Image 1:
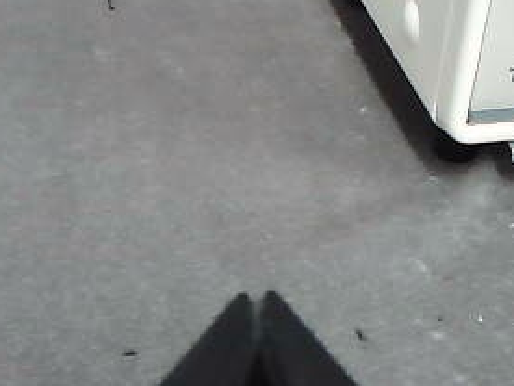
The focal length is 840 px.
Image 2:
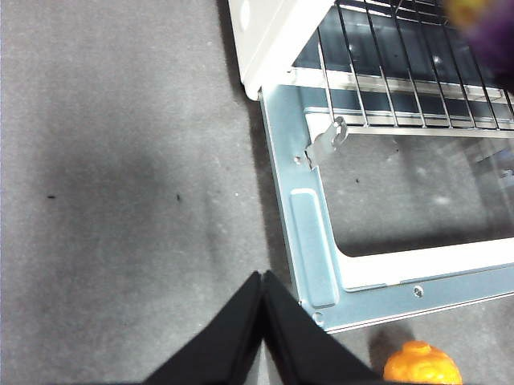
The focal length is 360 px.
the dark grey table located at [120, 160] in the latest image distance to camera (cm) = 24
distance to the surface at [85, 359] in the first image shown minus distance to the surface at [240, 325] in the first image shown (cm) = 16
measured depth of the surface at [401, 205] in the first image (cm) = 33
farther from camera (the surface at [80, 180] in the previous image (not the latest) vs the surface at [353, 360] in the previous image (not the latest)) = surface at [80, 180] in the previous image (not the latest)
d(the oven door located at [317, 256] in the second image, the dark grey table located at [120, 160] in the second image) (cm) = 14
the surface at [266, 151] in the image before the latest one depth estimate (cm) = 36
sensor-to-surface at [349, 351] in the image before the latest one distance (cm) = 27
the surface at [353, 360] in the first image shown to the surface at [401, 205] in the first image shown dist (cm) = 8
